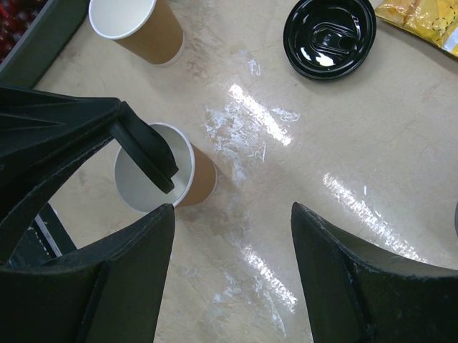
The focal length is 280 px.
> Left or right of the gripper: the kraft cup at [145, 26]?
left
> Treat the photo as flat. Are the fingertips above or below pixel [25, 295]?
Above
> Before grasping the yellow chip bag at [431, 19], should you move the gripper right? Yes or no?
Yes
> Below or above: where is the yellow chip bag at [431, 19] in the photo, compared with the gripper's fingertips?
Above
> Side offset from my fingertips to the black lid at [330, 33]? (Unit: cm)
right: 10.3
